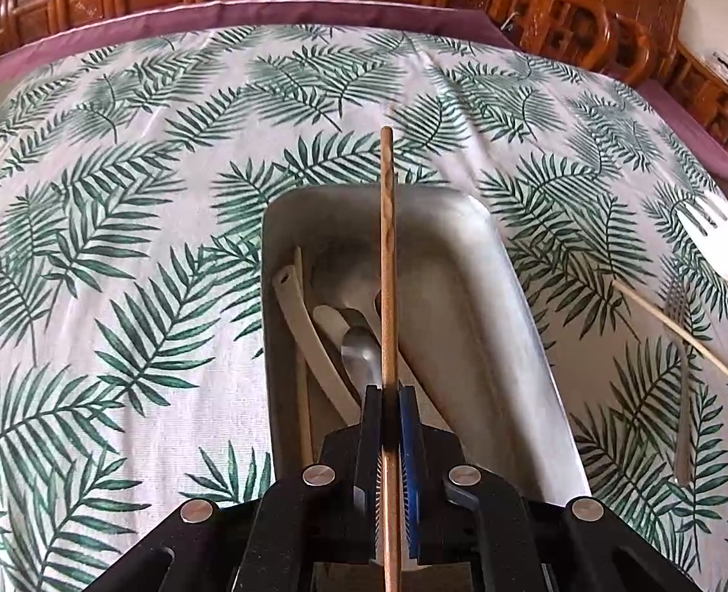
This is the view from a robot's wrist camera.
1. Point [626, 130] nearer to the lens than point [533, 447]?
[a] Yes [b] No
[b] No
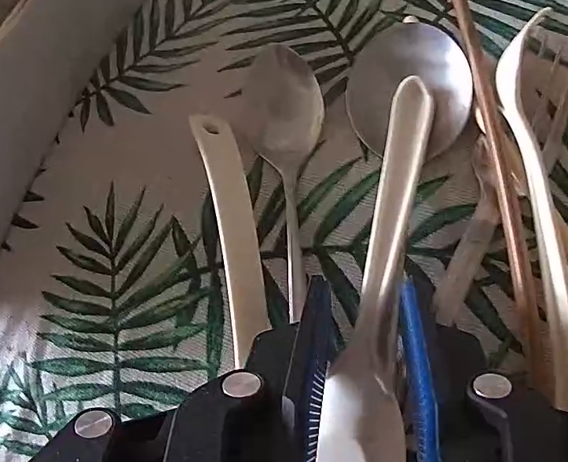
2. Point [225, 226] nearer to the lens than point [514, 144]?
[a] No [b] Yes
[a] No
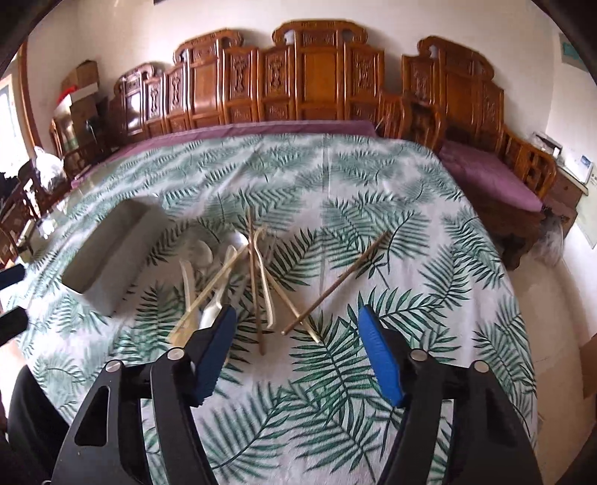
3. Point [143, 246] nearer to the lens than point [424, 160]?
[a] Yes [b] No
[a] Yes
